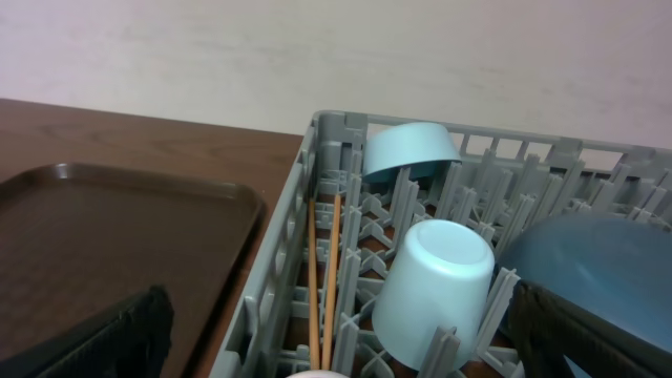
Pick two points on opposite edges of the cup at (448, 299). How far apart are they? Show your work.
Physical size ≈ 6.4 cm
Edge pixels: (385, 283), (483, 308)
Size in the image = sqrt((483 - 385)^2 + (308 - 283)^2) = 101 px
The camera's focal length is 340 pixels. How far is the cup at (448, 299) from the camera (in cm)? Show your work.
Distance = focal length * physical size / size in the image = 340 * 6.4 / 101 = 21.5 cm
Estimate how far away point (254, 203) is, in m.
0.414
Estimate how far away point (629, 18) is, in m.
0.486
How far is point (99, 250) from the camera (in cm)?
33.0
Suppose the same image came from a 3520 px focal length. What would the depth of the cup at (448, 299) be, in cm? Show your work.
Distance = focal length * physical size / size in the image = 3520 * 6.4 / 101 = 223.0 cm
